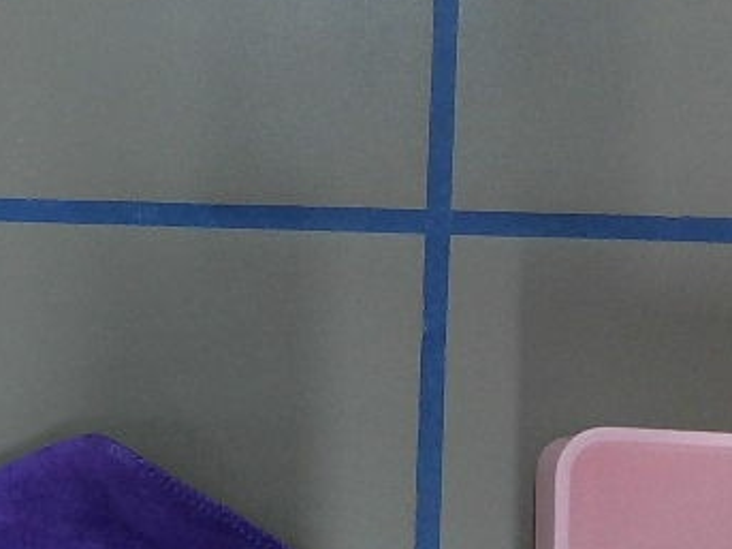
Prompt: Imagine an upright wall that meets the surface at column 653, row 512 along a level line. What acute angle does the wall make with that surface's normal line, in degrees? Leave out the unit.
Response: 1

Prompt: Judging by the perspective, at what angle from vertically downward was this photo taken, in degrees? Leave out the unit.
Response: 5

